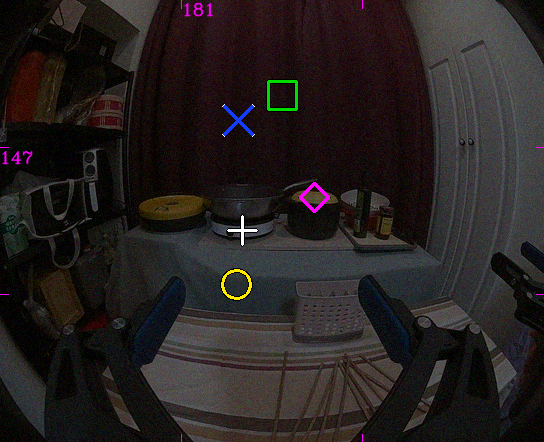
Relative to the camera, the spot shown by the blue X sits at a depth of one hundred six centimetres.
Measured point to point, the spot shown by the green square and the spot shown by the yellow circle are ninety-nine centimetres apart.
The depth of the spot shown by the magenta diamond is seventy-eight centimetres.
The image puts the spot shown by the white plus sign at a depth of seventy-five centimetres.
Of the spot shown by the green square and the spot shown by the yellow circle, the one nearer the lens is the spot shown by the yellow circle.
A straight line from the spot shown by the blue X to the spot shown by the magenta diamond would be sixty-four centimetres long.
